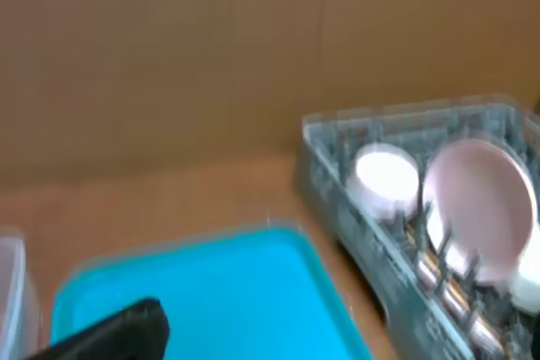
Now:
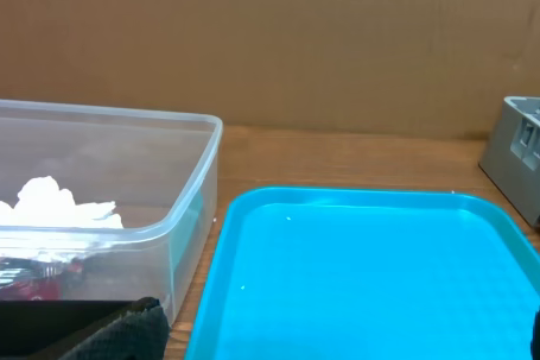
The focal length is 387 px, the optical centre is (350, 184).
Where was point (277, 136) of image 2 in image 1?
[92, 187]
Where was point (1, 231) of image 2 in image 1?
out of view
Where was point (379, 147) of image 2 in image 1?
[201, 179]
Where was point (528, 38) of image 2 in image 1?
[319, 63]
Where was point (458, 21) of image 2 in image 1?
[253, 57]
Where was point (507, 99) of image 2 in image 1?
[305, 127]
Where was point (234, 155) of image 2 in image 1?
[47, 226]
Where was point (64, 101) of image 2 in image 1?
out of view
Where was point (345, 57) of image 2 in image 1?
[148, 101]
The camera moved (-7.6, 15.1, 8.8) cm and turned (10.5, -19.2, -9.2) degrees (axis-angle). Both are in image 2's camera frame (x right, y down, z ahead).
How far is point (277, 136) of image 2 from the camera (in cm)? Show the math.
Same point in image 1: (92, 187)
Lens distortion: small
With the camera's turn undone = (92, 187) rotated by (-10.5, 19.2, 9.2) degrees = (245, 227)
Parallax in y = 227 - 136 = 91 px
Pixels from centre = 227 - 184 = 43 px
Depth = (focal length · move down - pixels from centre · move ahead) / parallax = (387 · 15.1 - 43 · 8.8) / 91 = (5843.7 - 378.4) / 91 = 5465.3 / 91 = 60.1 cm
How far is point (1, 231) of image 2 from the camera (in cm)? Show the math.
Same point in image 1: out of view, so can't triangulate
Depth by eye ≈ 20.5 cm
